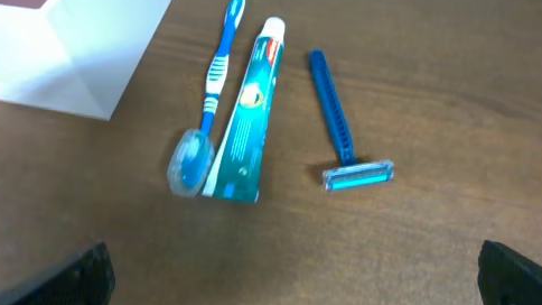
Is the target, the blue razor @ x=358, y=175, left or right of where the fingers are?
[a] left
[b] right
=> b
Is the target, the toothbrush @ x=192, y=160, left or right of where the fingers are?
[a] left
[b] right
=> a
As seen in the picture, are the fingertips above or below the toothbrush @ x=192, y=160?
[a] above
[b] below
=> b
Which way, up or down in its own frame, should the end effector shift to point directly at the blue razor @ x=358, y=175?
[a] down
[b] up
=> a
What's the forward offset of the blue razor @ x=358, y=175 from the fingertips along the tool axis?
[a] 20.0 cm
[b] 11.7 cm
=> b
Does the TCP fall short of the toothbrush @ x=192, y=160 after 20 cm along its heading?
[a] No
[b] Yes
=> a
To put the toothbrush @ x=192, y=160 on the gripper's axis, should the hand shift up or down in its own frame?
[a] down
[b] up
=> a
